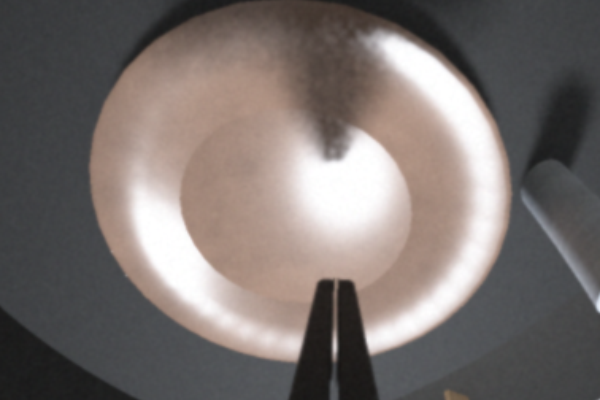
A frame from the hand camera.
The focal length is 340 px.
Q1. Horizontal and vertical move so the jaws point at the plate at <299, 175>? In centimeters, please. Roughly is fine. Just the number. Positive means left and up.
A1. (+2, +2)

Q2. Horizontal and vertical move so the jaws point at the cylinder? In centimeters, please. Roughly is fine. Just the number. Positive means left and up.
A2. (-10, +2)

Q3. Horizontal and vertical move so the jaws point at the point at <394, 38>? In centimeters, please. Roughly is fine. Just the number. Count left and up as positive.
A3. (-2, +8)

